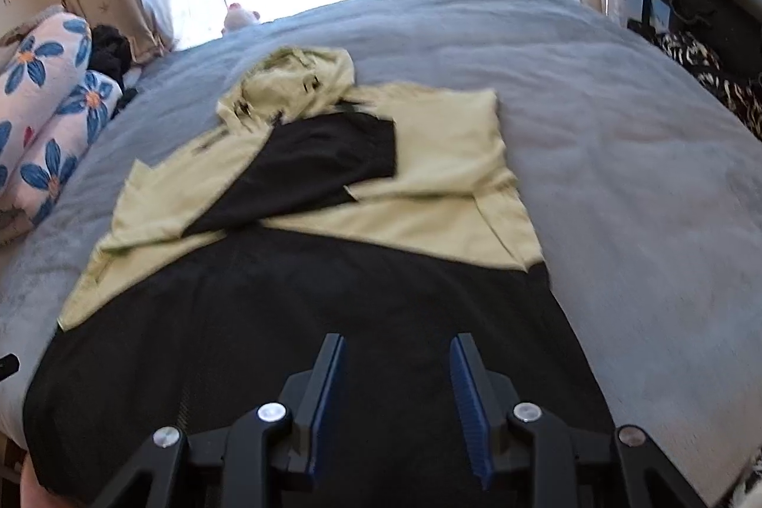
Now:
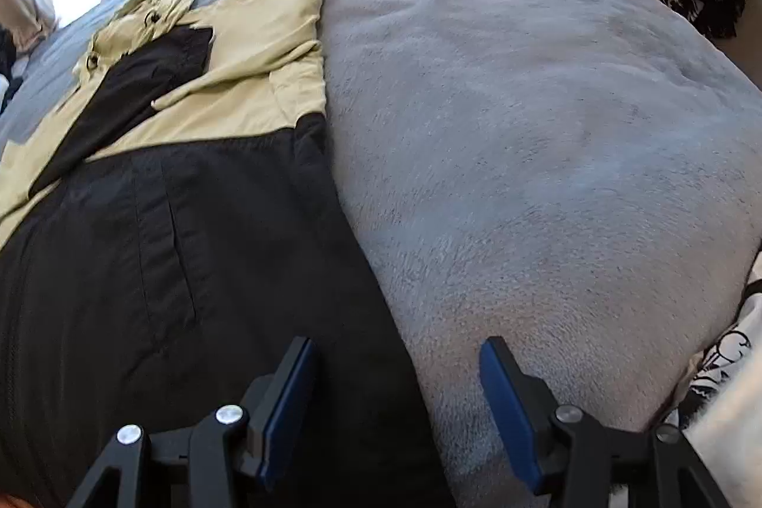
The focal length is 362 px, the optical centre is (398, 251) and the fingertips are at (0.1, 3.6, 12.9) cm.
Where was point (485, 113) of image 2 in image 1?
[653, 277]
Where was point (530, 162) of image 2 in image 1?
[683, 323]
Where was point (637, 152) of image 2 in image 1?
[743, 317]
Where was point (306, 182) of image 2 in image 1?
[550, 327]
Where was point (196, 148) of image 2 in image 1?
[424, 262]
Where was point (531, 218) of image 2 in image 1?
[687, 368]
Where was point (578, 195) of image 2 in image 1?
[711, 353]
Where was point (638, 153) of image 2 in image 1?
[744, 318]
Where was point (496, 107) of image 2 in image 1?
[660, 272]
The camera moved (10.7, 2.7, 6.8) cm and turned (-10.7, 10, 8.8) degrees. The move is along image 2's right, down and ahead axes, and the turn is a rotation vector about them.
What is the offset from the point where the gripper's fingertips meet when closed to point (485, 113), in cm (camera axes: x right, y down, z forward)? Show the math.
Match in image 1: (653, 277)
Lens distortion: too large to triangulate
Depth ≈ 19.9 cm
Right of the camera ≈ 5.1 cm
Down from the camera ≈ -8.2 cm
From the fingertips = (right, down, depth) − fingertips = (5.1, -8.2, 19.9) − (0.1, 3.6, 12.9) = (5.0, -11.8, 7.0) cm
Between the fingers? no
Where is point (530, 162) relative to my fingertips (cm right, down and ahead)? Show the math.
Match in image 1: (683, 323)
Lens distortion: too large to triangulate
Depth ≈ 17.1 cm
Right of the camera ≈ 6.7 cm
Down from the camera ≈ -4.5 cm
From the fingertips = (right, down, depth) − fingertips = (6.7, -4.5, 17.1) − (0.1, 3.6, 12.9) = (6.6, -8.1, 4.2) cm
Between the fingers? no
